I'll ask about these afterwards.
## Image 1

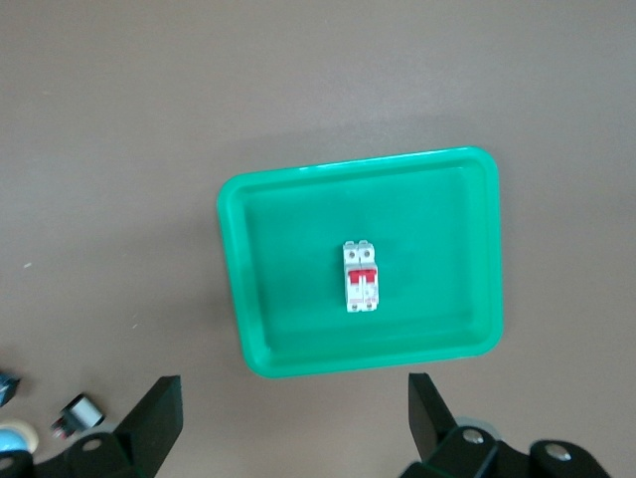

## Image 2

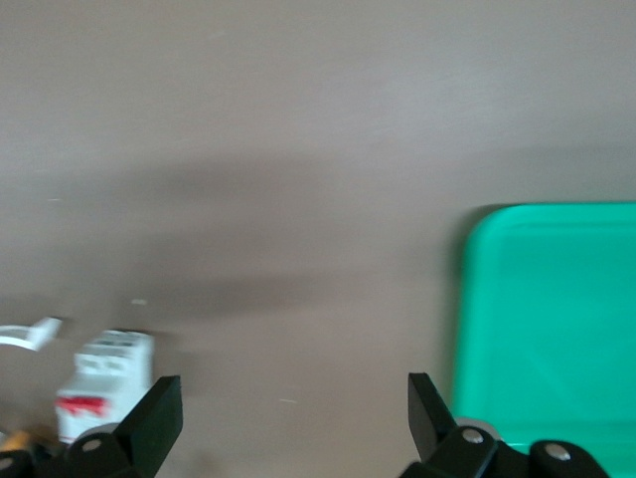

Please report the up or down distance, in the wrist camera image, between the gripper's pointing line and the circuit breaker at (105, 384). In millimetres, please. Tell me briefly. It's 61 mm down.
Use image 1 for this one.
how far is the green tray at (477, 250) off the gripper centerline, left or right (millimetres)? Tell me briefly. About 212 mm to the right, I think.
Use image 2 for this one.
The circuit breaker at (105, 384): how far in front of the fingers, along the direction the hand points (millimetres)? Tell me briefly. Roughly 115 mm ahead of the tips.
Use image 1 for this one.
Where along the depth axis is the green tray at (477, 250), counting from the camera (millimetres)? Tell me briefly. I'd estimate 483 mm.
